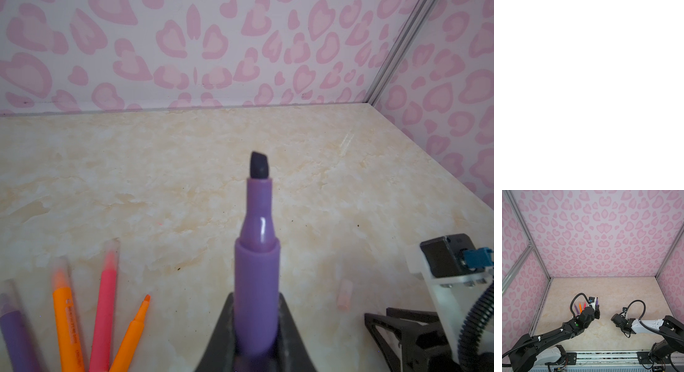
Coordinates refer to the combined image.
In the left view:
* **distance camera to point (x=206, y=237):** 30.8 centimeters
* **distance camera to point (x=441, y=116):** 55.7 centimeters
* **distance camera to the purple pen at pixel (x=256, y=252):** 6.1 centimeters
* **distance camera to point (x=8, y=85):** 39.8 centimeters
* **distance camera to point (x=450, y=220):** 40.6 centimeters
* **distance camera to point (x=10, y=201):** 30.0 centimeters
